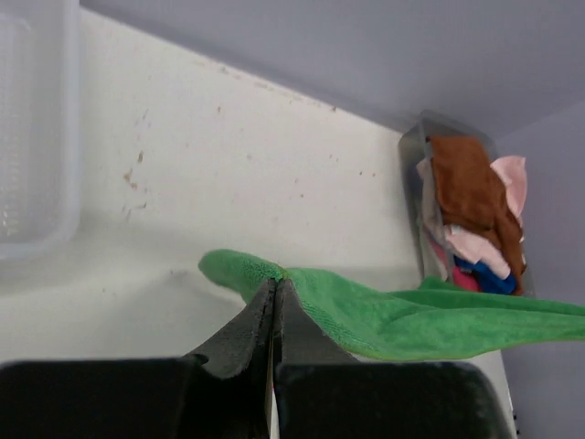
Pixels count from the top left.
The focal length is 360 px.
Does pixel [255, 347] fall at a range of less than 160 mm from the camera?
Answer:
yes
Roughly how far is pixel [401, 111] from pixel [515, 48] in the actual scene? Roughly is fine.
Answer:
around 226 mm
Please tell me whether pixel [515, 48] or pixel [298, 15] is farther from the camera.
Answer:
pixel [515, 48]
